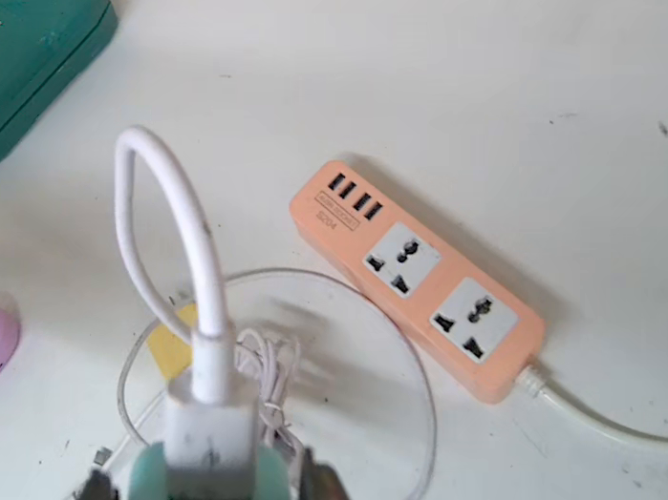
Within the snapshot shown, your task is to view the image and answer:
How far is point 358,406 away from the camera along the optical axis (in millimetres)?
404

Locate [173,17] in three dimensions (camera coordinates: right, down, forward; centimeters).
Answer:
(-14.7, -19.9, 55.4)

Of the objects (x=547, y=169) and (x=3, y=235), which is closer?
(x=547, y=169)

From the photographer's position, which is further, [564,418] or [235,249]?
[235,249]

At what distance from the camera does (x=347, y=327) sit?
0.422 meters

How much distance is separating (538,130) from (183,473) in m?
0.407

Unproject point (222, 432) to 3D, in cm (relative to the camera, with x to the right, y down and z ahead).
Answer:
(-1.6, 2.3, 8.9)

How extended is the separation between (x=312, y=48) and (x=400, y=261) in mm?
197

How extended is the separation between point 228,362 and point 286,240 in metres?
0.360

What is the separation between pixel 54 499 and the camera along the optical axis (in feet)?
1.340

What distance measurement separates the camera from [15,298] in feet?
1.538

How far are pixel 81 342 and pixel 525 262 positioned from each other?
0.296 m

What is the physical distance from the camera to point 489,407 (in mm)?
396

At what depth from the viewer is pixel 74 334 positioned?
0.450 m

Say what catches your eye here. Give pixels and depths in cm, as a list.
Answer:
- orange power strip (419,281): 39.5 cm

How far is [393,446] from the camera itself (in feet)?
1.295

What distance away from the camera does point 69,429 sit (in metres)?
0.424

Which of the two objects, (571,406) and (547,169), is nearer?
(571,406)
